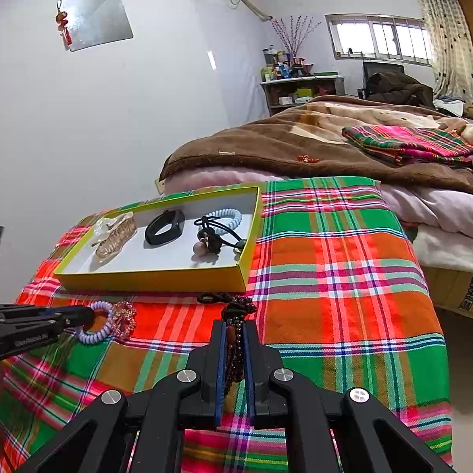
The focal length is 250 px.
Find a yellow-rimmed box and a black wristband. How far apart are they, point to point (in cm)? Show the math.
Yellow-rimmed box: at (174, 256), depth ≈ 28.4 cm
Black wristband: at (174, 217), depth ≈ 32.2 cm
Offset across the image ≈ 5.6 cm
Depth offset = 32.2 - 28.4 = 3.8 cm
Distance = sqrt(offset across the image^2 + depth offset^2) = sqrt(5.6^2 + 3.8^2) = 6.8 cm
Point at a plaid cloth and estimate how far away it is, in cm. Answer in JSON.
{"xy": [337, 289], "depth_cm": 19.1}
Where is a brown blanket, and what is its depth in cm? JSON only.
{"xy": [273, 144], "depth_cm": 55.3}
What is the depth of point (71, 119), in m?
0.750
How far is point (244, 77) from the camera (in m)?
1.617
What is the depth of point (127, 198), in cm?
112.9
